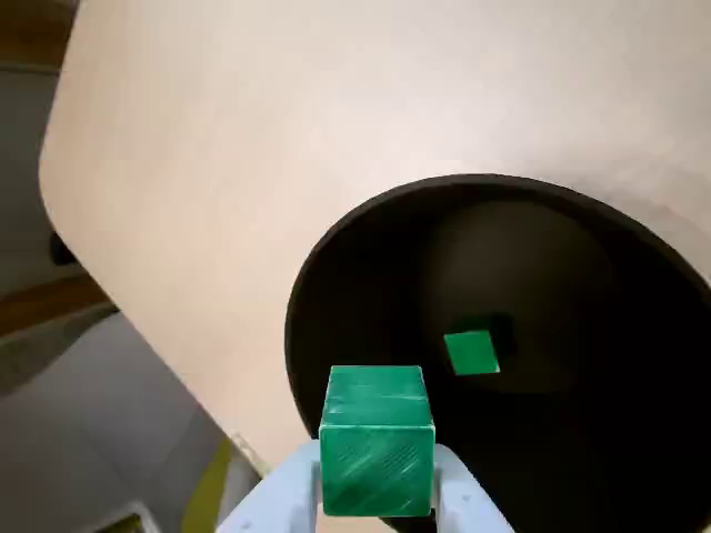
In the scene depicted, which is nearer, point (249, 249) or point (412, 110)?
point (412, 110)

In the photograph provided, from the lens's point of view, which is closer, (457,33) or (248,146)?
(457,33)

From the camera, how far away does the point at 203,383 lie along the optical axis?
1.037 ft

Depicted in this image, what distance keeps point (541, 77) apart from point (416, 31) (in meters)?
0.056

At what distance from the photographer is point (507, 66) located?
0.159m

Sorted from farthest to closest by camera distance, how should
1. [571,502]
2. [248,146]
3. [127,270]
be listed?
[127,270] → [248,146] → [571,502]

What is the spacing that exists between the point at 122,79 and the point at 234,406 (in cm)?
24.3

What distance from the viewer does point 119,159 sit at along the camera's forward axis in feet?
0.884

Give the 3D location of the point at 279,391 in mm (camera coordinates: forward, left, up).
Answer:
(281, 33, -73)

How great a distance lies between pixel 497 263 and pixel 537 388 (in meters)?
0.070

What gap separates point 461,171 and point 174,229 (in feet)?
0.628

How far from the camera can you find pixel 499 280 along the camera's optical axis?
189 millimetres

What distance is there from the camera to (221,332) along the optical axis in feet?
0.940

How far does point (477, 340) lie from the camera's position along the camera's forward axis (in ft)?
0.604

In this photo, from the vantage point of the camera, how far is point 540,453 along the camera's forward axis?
176mm

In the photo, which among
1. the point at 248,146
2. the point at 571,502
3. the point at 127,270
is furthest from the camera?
the point at 127,270

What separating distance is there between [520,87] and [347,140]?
0.259 feet

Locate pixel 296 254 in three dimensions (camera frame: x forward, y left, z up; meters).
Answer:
(0.233, 0.017, 0.022)

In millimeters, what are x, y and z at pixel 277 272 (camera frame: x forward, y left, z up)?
(244, 30, 12)

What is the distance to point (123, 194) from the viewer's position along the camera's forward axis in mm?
279

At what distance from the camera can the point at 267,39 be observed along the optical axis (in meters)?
0.199

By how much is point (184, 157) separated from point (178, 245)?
6.2 centimetres

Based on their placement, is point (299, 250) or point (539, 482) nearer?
point (539, 482)
